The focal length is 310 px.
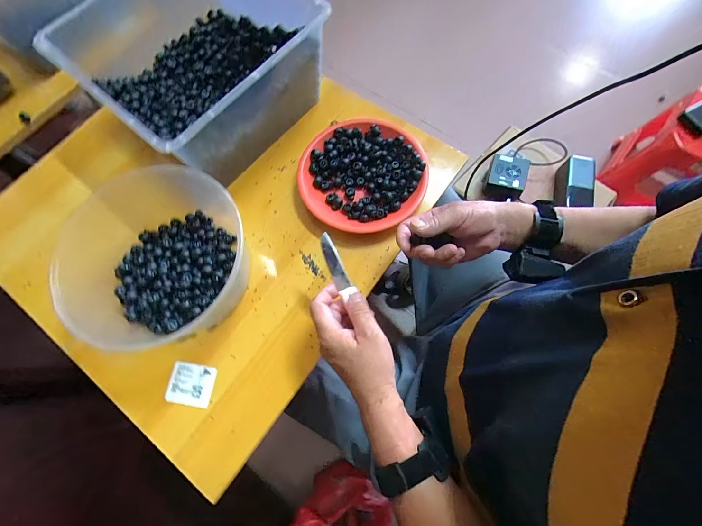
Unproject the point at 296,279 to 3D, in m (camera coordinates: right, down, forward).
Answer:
(-0.079, 0.024, 0.455)

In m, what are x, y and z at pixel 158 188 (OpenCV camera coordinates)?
(-0.268, -0.104, 0.434)

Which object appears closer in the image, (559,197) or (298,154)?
(298,154)

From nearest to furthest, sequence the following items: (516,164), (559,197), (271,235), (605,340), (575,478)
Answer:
(575,478)
(605,340)
(271,235)
(516,164)
(559,197)

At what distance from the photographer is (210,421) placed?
40.0 cm

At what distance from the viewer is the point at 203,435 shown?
1.294 ft

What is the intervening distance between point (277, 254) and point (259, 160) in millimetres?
168

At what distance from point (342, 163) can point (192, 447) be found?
43.5cm

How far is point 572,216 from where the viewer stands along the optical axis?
38.7 centimetres

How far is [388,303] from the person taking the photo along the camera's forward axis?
903 mm

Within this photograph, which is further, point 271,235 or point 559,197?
point 559,197

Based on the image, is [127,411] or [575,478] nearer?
[575,478]

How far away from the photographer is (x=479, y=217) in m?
0.37

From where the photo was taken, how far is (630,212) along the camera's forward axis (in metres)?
0.38

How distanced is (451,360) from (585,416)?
0.20m

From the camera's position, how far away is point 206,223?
0.47 meters

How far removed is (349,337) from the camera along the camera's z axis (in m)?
0.33

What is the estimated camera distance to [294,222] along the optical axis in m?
0.48

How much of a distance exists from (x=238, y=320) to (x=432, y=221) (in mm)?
298

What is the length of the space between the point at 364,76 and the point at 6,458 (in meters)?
0.90

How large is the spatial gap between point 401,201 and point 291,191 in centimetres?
17.6

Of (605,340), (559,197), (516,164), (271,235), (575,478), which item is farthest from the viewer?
(559,197)

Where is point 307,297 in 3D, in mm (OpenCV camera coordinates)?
(-63, 50, 447)
